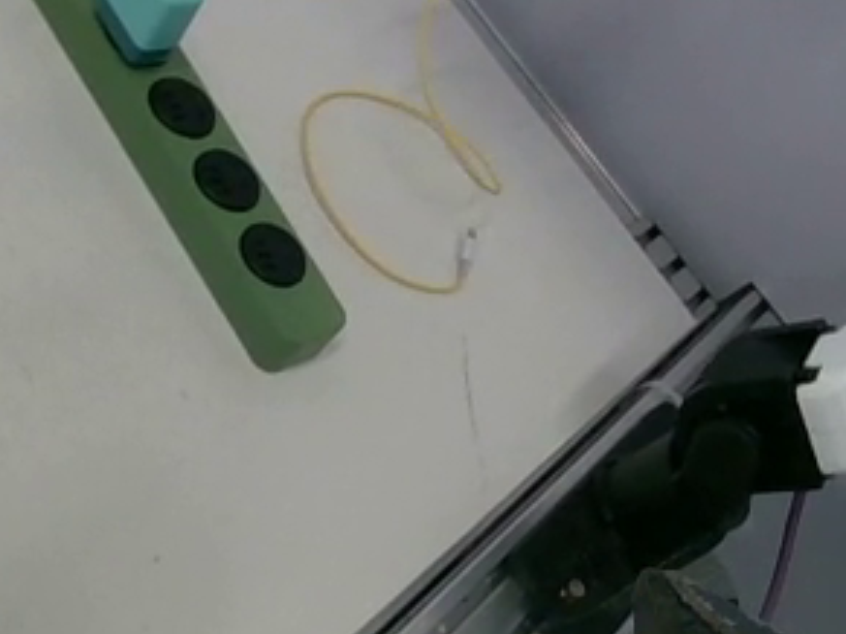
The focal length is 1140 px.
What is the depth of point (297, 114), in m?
0.67
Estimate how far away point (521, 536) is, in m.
0.61
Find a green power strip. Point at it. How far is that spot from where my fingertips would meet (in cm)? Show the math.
Where the fingertips would meet: pixel (302, 587), depth ≈ 14.9 cm
Green power strip: pixel (283, 312), depth ≈ 55.2 cm
Forward = object depth - fingertip depth = 55.2 - 14.9 = 40.3 cm
Right of the fingertips ≈ -2.5 cm
Down from the fingertips ≈ -8.5 cm
Distance = sqrt(forward^2 + right^2 + down^2) = sqrt(40.3^2 + (-2.5)^2 + (-8.5)^2) = 41.3 cm
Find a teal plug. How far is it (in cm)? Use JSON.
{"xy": [149, 1], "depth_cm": 53.5}
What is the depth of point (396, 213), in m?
0.68
